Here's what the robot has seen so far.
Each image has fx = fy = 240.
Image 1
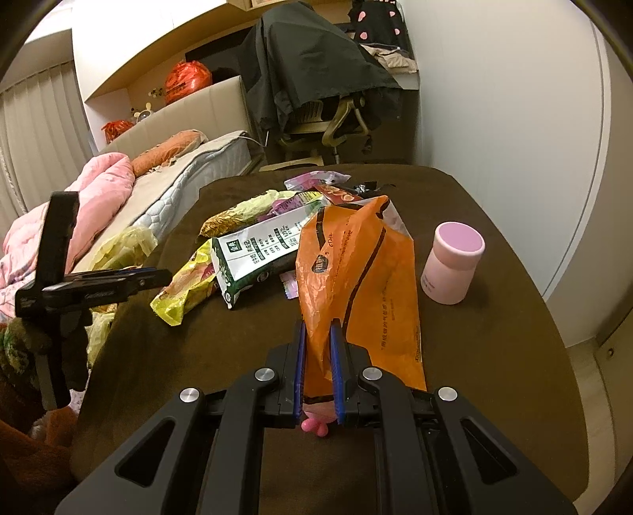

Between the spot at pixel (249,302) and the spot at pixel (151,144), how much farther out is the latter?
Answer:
95.3 cm
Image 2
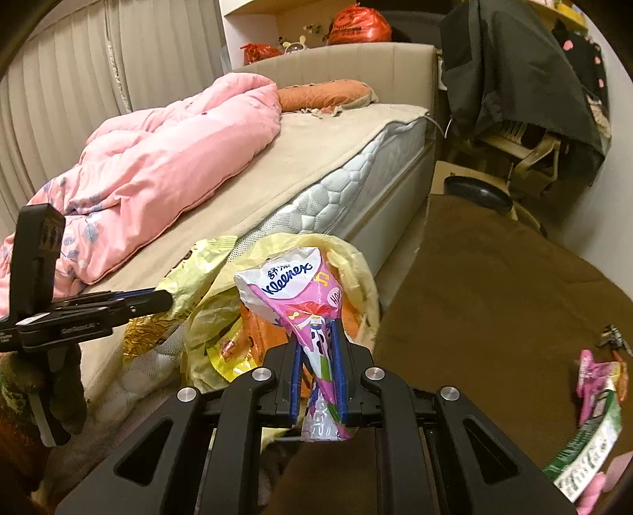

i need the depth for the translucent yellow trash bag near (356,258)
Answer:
25.1 cm
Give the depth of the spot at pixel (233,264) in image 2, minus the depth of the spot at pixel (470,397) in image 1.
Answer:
13.1 cm
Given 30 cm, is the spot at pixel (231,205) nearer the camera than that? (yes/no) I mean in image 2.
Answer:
no
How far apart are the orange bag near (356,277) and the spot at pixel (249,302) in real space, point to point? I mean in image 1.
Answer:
15.3 cm
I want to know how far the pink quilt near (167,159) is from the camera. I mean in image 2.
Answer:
33.1 cm
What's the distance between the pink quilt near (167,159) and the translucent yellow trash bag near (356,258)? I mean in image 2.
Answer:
35.5 cm
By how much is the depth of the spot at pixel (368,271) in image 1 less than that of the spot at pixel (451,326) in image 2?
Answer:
6.4 cm
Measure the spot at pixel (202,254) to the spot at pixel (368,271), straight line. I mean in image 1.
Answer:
21.9 cm
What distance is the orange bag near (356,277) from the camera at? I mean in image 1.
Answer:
12.5 cm
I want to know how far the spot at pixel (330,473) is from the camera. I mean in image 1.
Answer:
12.1 cm
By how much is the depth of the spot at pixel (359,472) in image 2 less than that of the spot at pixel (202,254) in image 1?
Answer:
14.8 cm
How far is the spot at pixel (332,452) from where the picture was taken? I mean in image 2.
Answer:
13.8 cm
